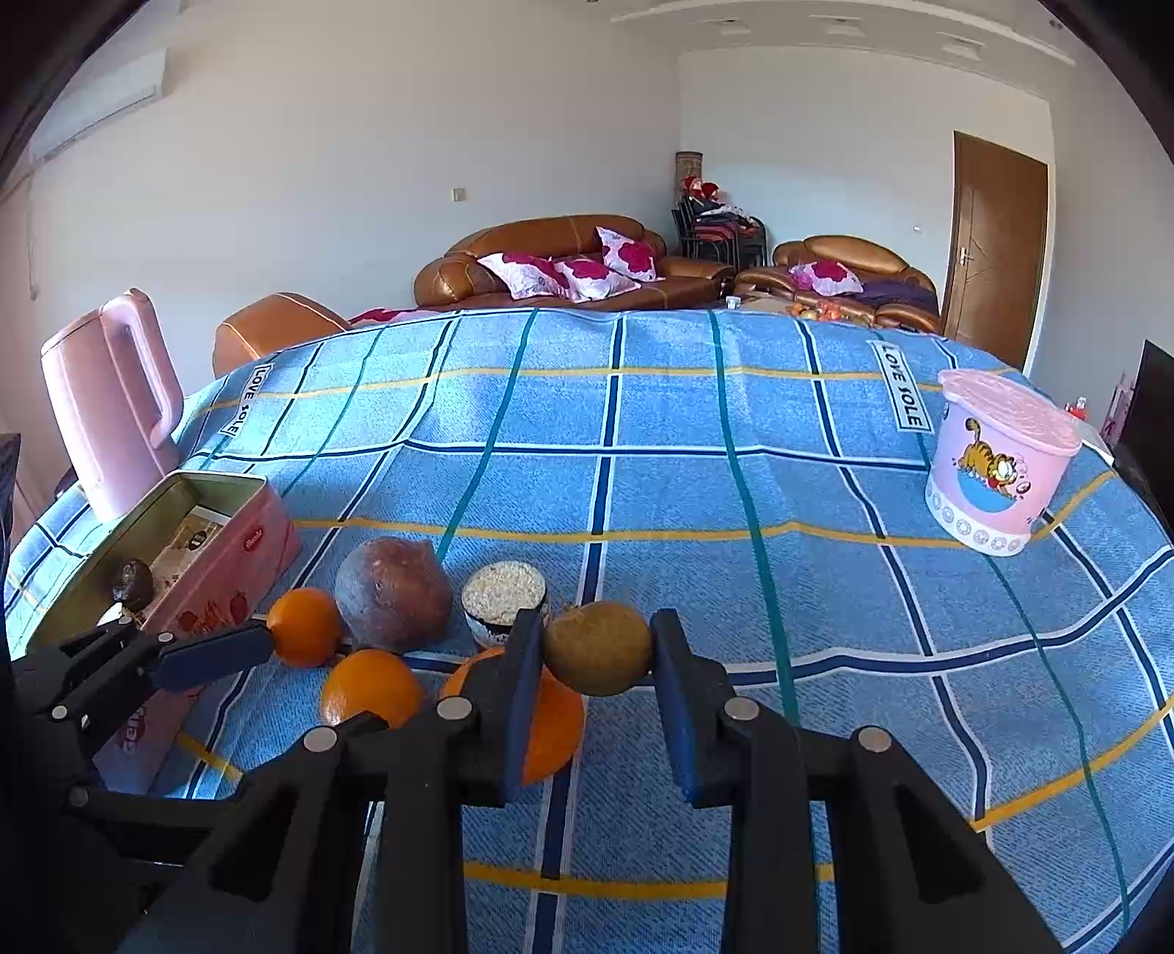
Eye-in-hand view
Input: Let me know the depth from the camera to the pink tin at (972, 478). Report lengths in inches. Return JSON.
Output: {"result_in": 7.2}
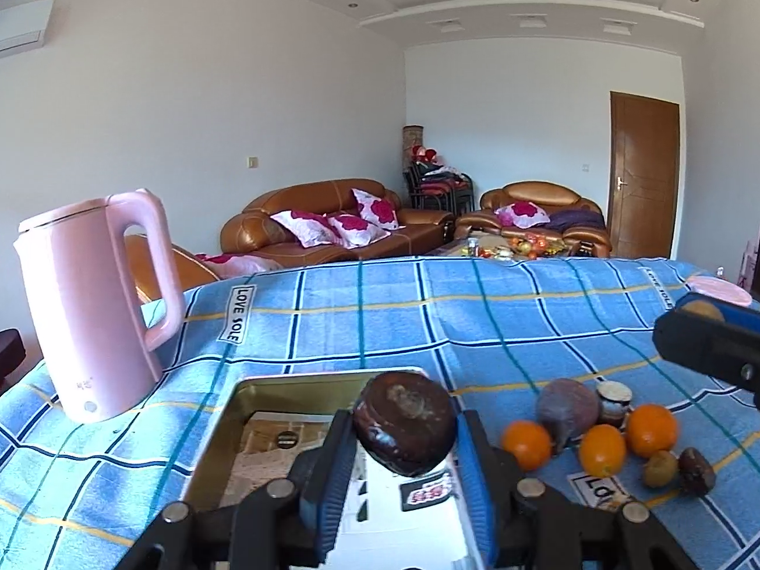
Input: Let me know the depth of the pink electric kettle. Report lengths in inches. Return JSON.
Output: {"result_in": 10.6}
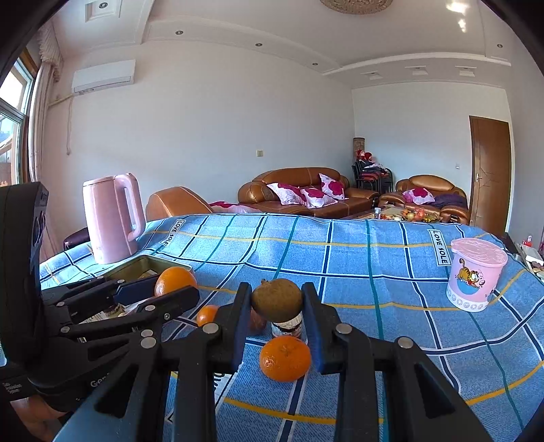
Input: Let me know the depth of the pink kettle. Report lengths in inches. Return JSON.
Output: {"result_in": 15.9}
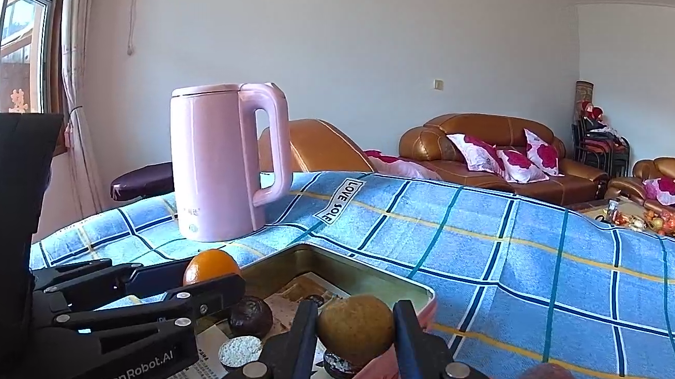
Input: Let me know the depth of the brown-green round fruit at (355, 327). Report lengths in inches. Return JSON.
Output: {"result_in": 4.1}
